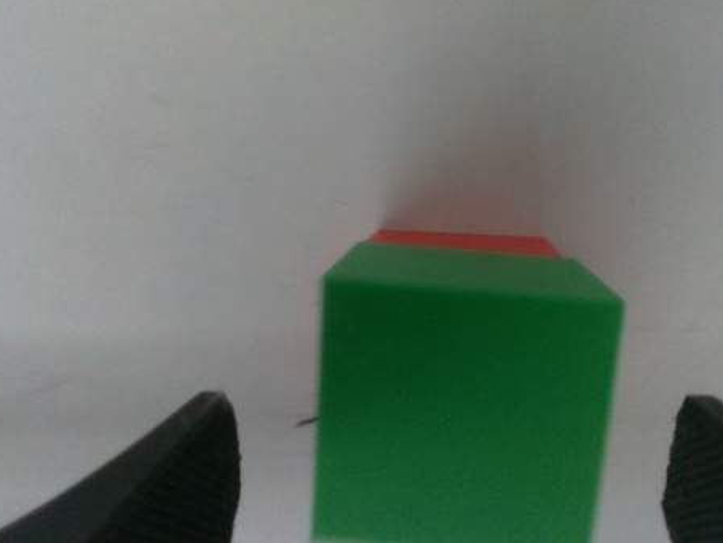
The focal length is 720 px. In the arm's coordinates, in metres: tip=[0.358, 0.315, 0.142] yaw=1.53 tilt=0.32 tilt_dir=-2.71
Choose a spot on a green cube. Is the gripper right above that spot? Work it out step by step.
Green cube: pixel (470, 334)
Where the gripper would land: (462, 411)
Error right in the picture ≈ 0.001 m
Error up in the picture ≈ 0.015 m
Picture right, in the arm's axes = (cos(yaw), sin(yaw)) = (cos(1.53), sin(1.53)) = (0.041, 0.999)
Picture up, in the arm's axes = (-sin(yaw), cos(yaw)) = (-0.999, 0.041)
Move = error right × picture right + error up × picture up = 0.001 × (0.041, 0.999) + 0.015 × (-0.999, 0.041) = (-0.015, 0.002) m
Target = tip + move = (0.358, 0.315) + (-0.015, 0.002) = (0.343, 0.317) m
Length of the move = √((-0.015)² + 0.002²) = 0.015 m
Lined up (within 0.02 m)? 0.015 < 0.02, so yes
